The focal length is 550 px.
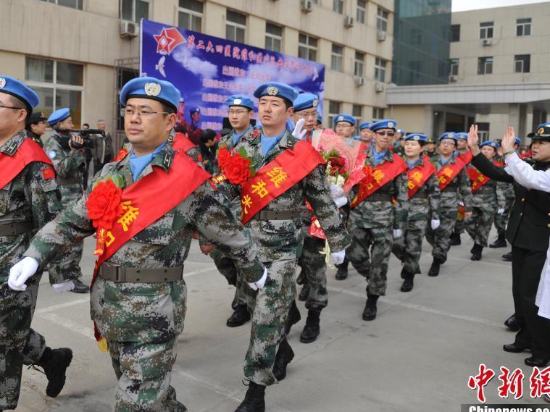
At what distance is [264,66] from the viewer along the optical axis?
1801 centimetres

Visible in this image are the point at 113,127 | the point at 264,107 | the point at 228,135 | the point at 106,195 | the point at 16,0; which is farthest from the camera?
the point at 113,127

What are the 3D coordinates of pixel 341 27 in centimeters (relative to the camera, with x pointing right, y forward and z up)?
(310, 2580, 832)

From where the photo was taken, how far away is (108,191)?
8.21ft

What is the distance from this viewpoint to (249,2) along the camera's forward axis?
19788 millimetres

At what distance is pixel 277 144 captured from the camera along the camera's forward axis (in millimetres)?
3967

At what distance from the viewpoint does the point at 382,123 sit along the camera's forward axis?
6.15 metres

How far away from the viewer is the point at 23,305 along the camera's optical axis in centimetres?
316

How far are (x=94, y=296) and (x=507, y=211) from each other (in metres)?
9.52

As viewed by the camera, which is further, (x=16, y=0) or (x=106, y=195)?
(x=16, y=0)

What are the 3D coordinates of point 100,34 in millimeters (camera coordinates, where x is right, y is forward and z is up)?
(-4698, 14659, 4620)

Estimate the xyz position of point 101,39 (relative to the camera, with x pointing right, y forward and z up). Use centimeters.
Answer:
(-468, 1472, 450)

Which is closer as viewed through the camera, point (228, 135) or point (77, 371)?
point (77, 371)

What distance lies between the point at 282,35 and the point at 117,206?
814 inches

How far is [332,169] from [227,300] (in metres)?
1.91

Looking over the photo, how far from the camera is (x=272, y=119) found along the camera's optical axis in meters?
3.92

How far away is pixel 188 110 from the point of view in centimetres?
1483

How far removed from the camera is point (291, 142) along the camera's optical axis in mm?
3969

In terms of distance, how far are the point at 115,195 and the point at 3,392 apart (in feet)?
4.94

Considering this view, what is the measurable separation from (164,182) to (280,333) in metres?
1.58

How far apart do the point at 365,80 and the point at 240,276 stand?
25986 millimetres

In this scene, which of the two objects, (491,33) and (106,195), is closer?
(106,195)

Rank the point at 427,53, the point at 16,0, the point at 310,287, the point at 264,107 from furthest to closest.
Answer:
1. the point at 427,53
2. the point at 16,0
3. the point at 310,287
4. the point at 264,107
